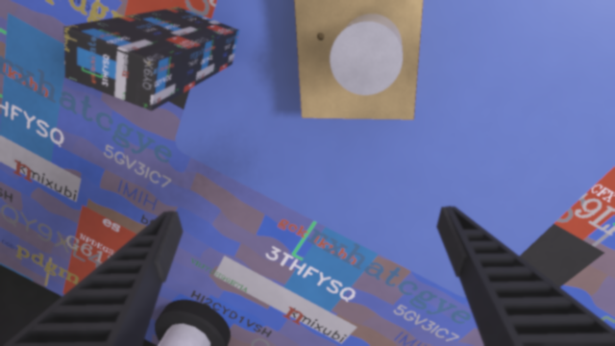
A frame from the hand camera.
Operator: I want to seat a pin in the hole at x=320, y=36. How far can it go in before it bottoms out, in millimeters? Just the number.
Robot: 7
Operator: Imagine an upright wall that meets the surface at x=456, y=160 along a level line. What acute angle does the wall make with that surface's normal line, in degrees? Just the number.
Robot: 0
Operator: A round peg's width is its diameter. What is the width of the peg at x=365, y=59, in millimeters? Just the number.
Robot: 39
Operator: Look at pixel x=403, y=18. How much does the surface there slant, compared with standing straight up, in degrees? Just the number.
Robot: 90
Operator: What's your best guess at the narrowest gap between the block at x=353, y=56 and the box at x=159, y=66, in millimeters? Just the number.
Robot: 53
